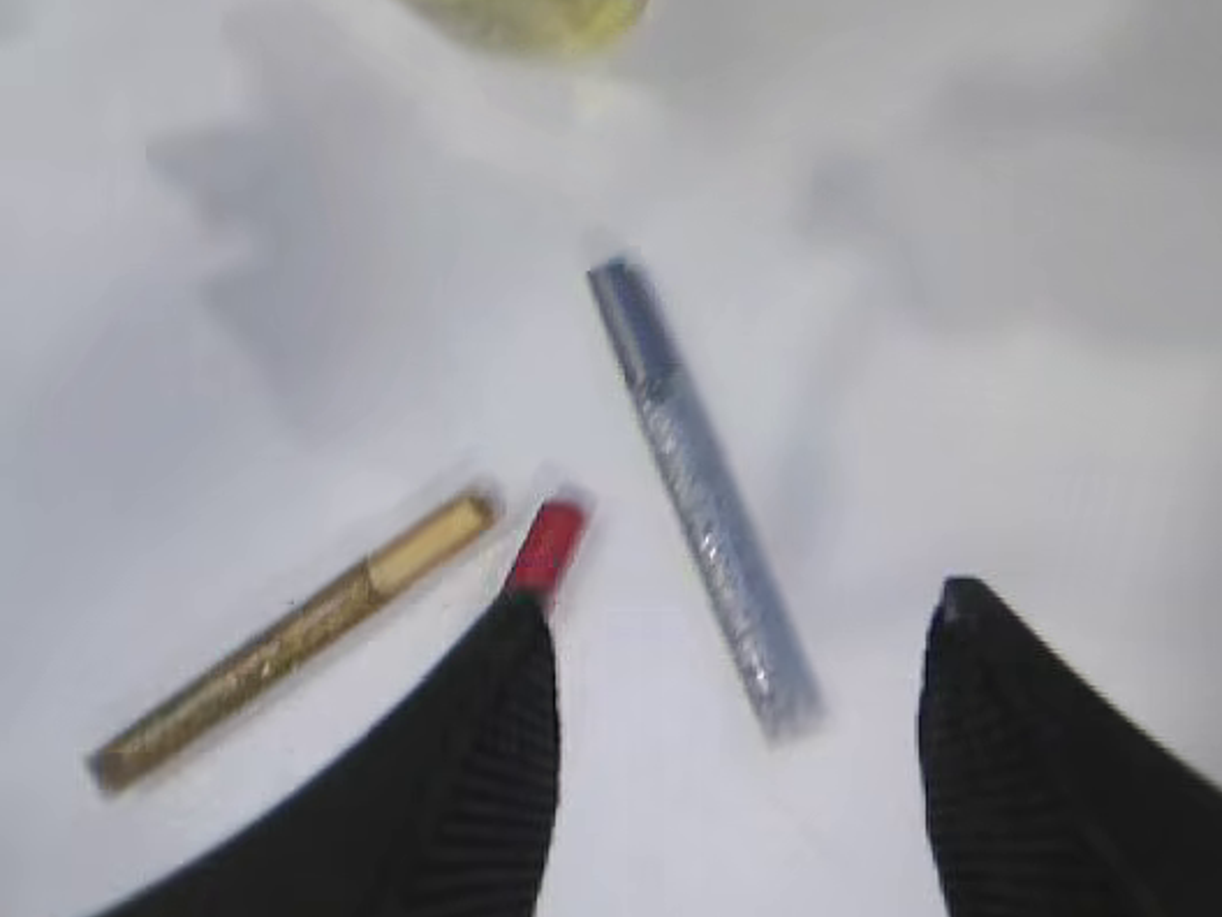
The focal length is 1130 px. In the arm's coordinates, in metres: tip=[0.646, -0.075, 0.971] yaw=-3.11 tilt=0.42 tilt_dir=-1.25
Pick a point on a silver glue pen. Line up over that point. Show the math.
Silver glue pen: at (697, 492)
Where the gripper would land: (804, 458)
Error right in the image ≈ -0.026 m
Error up in the image ≈ -0.007 m
Image right, in the arm's axes = (cos(yaw), sin(yaw)) = (cos(-3.11), sin(-3.11)) = (-1.000, -0.032)
Image up, in the arm's axes = (-sin(yaw), cos(yaw)) = (0.032, -1.000)
Move = error right · image right + error up · image up = -0.026 · (-1.000, -0.032) + (-0.007) · (0.032, -1.000) = (0.026, 0.008) m
New position = tip + move = (0.646, -0.075) + (0.026, 0.008) = (0.672, -0.067) m
Length of the move = √(0.026² + 0.008²) = 0.027 m
Already lined up (within 0.02 m)? 0.027 ≥ 0.02, so no
